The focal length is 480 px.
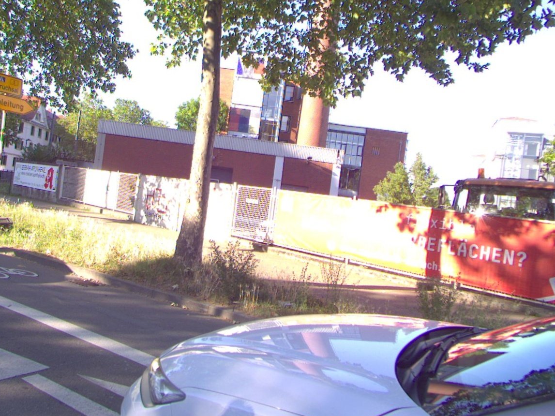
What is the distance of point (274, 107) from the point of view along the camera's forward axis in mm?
62981

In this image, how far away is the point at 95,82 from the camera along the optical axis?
19105 mm

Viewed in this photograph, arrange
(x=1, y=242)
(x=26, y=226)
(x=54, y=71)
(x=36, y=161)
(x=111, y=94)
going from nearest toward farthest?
1. (x=1, y=242)
2. (x=26, y=226)
3. (x=111, y=94)
4. (x=54, y=71)
5. (x=36, y=161)

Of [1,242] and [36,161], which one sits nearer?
[1,242]

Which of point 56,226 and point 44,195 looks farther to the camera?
point 44,195

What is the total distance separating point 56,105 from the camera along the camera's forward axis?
724 inches

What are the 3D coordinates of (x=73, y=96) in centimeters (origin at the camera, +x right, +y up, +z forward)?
(-799, 424, 1778)

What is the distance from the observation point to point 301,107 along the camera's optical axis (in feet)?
184

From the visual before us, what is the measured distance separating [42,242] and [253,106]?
1822 inches

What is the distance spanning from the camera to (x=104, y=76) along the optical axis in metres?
17.4

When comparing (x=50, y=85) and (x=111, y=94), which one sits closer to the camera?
(x=111, y=94)

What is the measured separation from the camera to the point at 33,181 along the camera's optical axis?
24113 mm

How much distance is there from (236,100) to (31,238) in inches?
1845

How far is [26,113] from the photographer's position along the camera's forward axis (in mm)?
10420

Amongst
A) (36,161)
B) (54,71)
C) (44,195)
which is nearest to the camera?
(54,71)

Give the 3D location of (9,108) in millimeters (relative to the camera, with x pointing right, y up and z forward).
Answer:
(-6046, 2180, 10050)

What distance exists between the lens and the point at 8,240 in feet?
29.4

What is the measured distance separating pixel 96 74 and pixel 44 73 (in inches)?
99.9

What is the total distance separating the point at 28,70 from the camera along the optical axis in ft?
65.4

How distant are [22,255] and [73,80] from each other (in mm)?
12060

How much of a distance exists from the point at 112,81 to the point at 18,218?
7505 mm

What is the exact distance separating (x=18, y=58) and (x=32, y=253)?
461 inches

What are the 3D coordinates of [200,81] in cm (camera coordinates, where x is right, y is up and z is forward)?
(-127, 201, 770)
